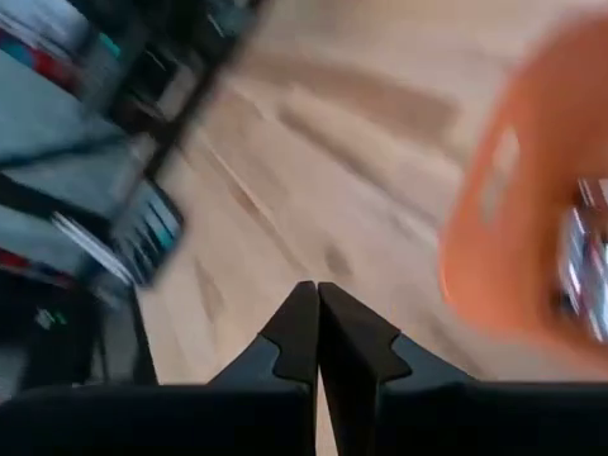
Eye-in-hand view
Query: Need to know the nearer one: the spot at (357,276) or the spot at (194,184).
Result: The spot at (357,276)
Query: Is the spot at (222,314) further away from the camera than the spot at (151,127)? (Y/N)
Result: N
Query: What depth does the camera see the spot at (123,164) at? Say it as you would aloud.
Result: Seventy-two centimetres
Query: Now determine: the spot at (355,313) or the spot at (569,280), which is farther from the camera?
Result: The spot at (569,280)
